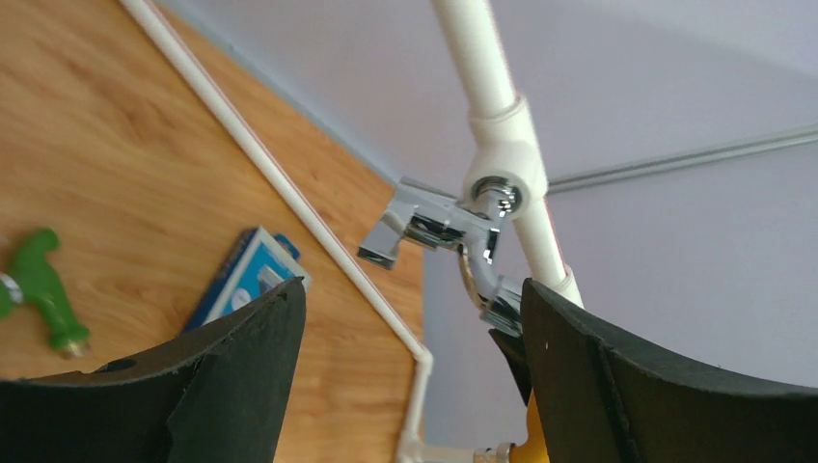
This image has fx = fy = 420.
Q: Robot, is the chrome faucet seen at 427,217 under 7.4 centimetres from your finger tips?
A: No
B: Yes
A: B
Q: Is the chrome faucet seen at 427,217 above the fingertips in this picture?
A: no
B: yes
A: B
